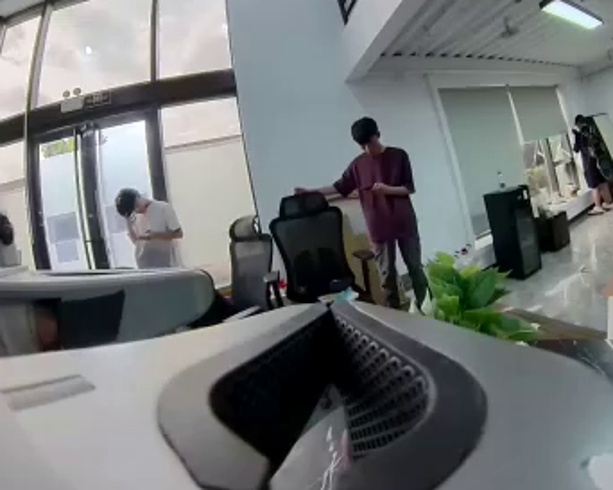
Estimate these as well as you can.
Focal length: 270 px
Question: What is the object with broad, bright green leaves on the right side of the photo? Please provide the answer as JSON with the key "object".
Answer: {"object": "plant"}

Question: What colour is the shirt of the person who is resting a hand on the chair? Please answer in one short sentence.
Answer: The shirt is maroon.

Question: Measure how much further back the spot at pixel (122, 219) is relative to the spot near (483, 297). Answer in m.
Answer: 2.25

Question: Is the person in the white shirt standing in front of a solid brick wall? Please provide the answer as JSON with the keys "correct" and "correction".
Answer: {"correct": false, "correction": "The person in the white shirt is standing in front of large glass doors and windows."}

